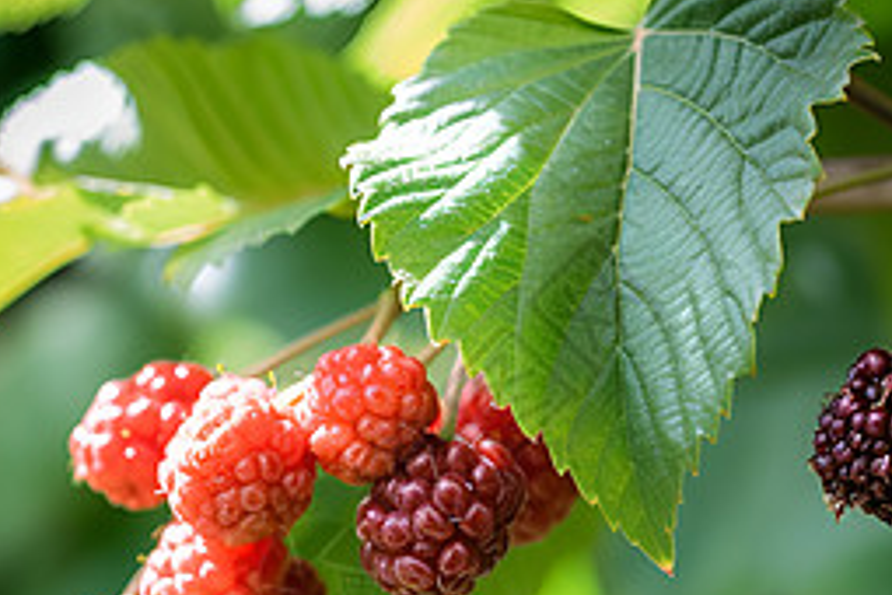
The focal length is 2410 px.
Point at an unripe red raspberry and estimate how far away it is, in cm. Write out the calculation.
Position in the image: (439, 519)
Edges: (386, 589), (501, 446)
Span in the image = sqrt((501 - 386)**2 + (589 - 446)**2) = 184 px
Real span ~ 2.1 cm
Depth = focal length * real span / span in the image = 2410 * 2.1 / 184 = 27.5 cm
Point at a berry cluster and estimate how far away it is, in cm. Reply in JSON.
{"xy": [246, 526], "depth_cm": 27.4}
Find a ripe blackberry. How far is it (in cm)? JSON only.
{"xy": [890, 435], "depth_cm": 26.1}
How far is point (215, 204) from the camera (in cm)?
33.1
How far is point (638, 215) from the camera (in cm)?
26.8
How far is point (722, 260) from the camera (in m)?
0.26
